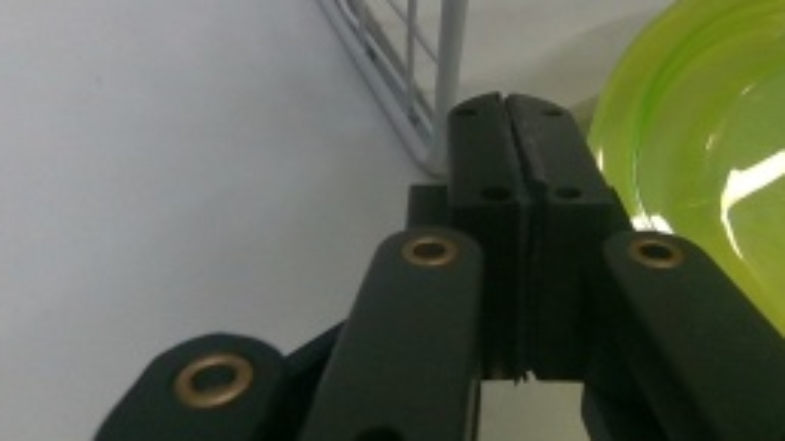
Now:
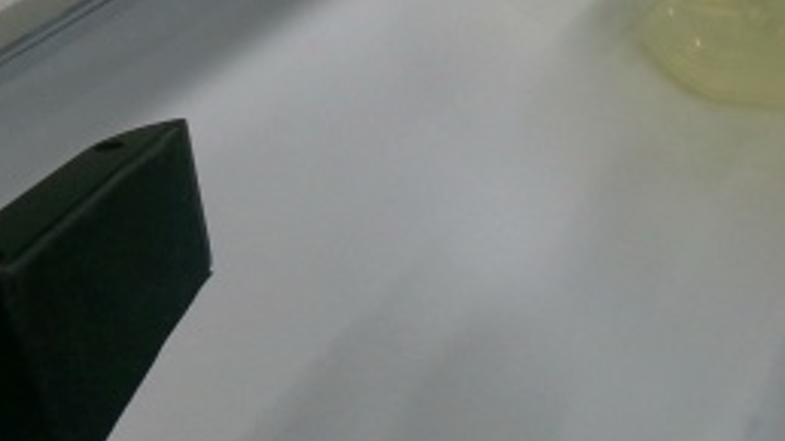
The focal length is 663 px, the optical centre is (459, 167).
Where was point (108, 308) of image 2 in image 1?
on the gripper
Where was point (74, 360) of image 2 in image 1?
on the gripper
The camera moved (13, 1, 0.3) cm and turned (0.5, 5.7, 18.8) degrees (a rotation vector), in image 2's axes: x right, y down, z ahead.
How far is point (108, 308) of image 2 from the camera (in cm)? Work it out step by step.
Match in image 1: it moves with the camera, so can't triangulate
Depth by eye ~ 7.3 cm
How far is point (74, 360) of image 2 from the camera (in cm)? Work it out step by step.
Match in image 1: it moves with the camera, so can't triangulate
Depth by eye ~ 6.8 cm
